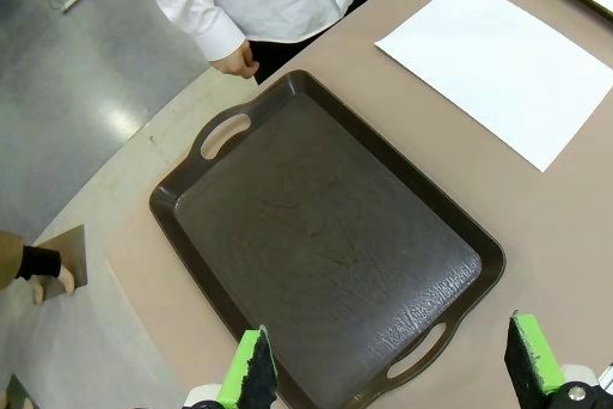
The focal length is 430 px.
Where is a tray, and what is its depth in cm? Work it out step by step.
Location: (311, 233)
Edges: (234, 334), (401, 155)
Apparent span = √((401 − 234)² + (334 − 155)²) = 245 px
Real span ≈ 29.1 cm
Distance = focal length × real span ÷ apparent span = 430 × 29.1 ÷ 245 = 51.1 cm
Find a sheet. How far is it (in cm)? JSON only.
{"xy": [507, 68], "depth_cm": 57.0}
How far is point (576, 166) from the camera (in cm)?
50.6
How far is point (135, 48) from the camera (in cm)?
197.2
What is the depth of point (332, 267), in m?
0.502
